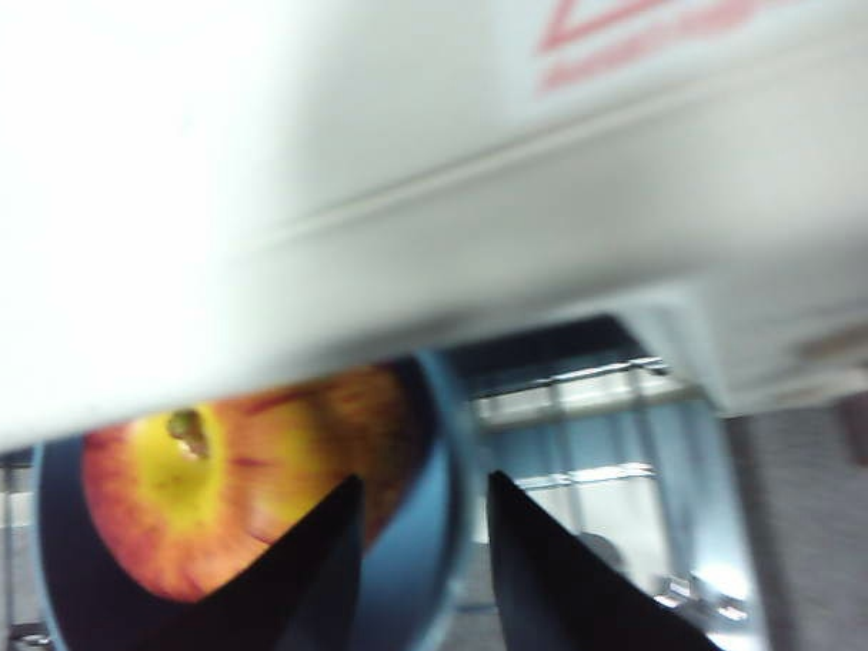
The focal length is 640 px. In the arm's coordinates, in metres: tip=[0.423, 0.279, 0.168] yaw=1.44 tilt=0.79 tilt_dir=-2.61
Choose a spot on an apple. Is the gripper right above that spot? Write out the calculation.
Apple: pixel (226, 484)
Where the gripper would land: (459, 495)
Gap right in the image ≈ -0.037 m
Gap up in the image ≈ 0.001 m
Image right, in the arm's axes = (cos(yaw), sin(yaw)) = (cos(1.44), sin(1.44)) = (0.130, 0.991)
Image up, in the arm's axes = (-sin(yaw), cos(yaw)) = (-0.991, 0.130)
Move = gap right × image right + gap up × image up = -0.037 × (0.130, 0.991) + 0.001 × (-0.991, 0.130) = (-0.006, -0.037) m
Goal = tip + move = (0.423, 0.279) + (-0.006, -0.037) = (0.417, 0.242) m
Length of the move = √((-0.006)² + (-0.037)²) = 0.037 m
Lined up (within 0.02 m)? 0.037 ≥ 0.02, so no
